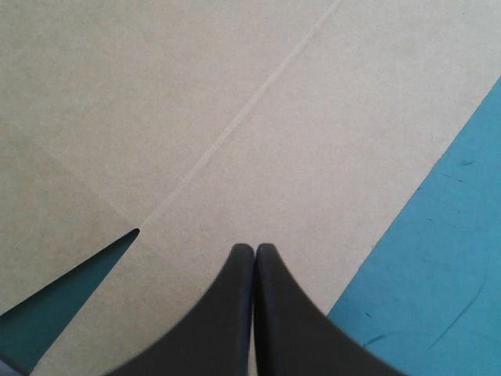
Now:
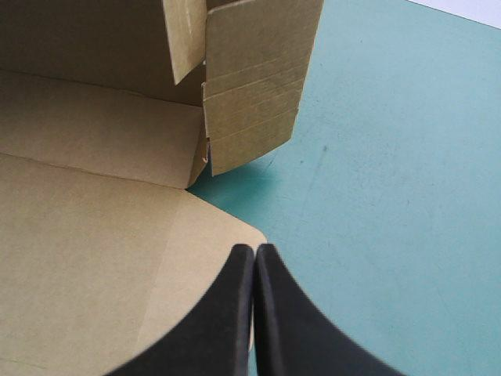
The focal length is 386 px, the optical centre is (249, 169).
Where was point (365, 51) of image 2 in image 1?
out of view
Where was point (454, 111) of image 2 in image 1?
out of view
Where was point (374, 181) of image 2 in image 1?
out of view
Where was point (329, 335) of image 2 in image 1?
on the gripper
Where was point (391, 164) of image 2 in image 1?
out of view
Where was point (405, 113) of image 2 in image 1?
out of view
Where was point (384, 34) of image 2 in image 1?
out of view
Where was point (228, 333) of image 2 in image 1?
on the gripper
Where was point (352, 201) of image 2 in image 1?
out of view
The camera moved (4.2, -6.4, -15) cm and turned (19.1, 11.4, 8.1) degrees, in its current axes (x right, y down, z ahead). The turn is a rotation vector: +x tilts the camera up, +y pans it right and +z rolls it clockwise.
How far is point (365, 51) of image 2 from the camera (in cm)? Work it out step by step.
Same point in image 1: out of view, so can't triangulate
Depth ≈ 57.2 cm
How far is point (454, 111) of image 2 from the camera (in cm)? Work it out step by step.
Same point in image 1: out of view, so can't triangulate
Depth ≈ 53.0 cm
